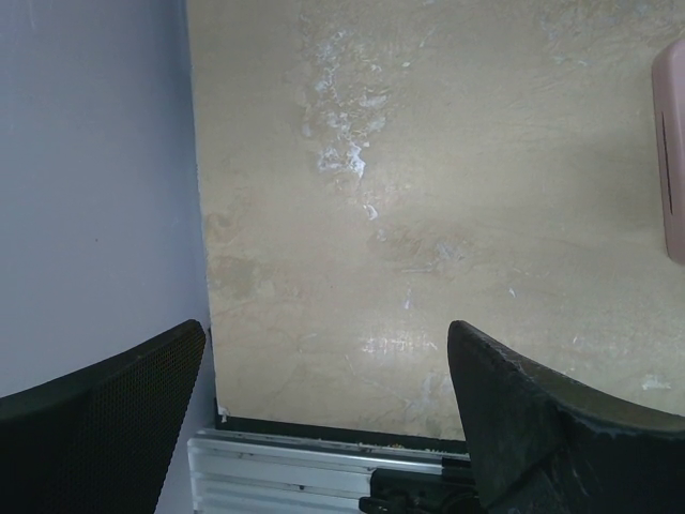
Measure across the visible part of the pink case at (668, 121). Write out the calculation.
Actual span: about 14.9 cm
Endpoints: (668, 46), (668, 254)
Span in pixels = 254 - 46 = 208 px
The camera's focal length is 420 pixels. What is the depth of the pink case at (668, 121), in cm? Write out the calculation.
Depth = focal length * actual span / span in pixels = 420 * 14.9 / 208 = 30.1 cm
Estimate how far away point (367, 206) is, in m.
0.367
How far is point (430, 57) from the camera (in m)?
0.336
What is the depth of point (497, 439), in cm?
10.2
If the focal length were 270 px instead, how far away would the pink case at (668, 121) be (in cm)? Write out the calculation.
Depth = focal length * actual span / span in pixels = 270 * 14.9 / 208 = 19.3 cm
